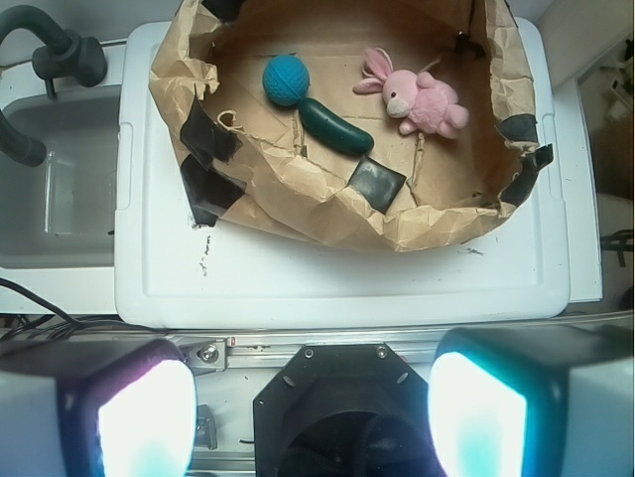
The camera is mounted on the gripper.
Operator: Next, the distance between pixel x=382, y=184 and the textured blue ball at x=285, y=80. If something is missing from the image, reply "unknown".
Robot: 4.6 inches
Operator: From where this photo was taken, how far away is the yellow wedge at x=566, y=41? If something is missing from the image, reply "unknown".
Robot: unknown
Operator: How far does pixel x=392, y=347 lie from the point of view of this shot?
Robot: 11.1 inches
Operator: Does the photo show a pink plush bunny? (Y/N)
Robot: Y
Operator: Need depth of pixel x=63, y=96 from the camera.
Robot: 12.1 inches
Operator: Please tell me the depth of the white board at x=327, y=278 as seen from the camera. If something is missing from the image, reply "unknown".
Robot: 11.4 inches
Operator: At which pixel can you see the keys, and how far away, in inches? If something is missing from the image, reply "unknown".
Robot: unknown
